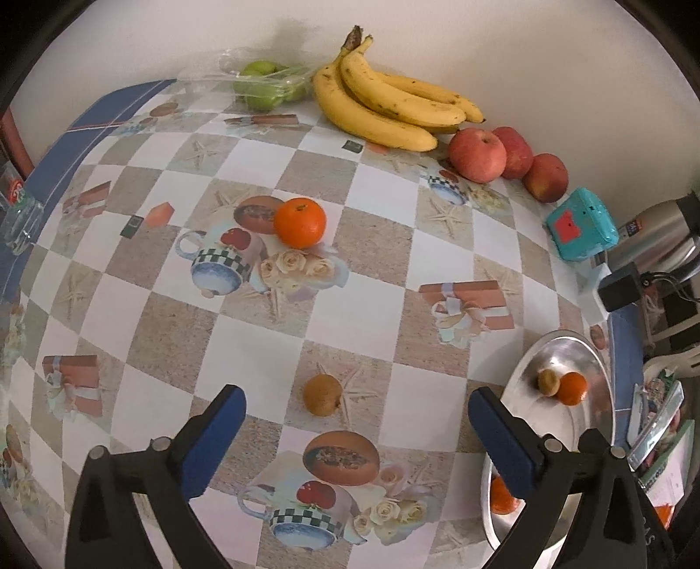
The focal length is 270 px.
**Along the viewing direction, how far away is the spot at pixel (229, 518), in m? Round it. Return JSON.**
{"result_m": 0.13}

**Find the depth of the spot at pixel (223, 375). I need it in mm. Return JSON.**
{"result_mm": 166}

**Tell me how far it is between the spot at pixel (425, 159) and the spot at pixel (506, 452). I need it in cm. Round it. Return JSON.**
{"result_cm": 32}

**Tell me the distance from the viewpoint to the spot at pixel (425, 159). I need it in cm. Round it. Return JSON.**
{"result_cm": 28}

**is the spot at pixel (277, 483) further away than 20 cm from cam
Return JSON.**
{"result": false}

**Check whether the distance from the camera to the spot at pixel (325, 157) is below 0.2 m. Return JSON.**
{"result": false}

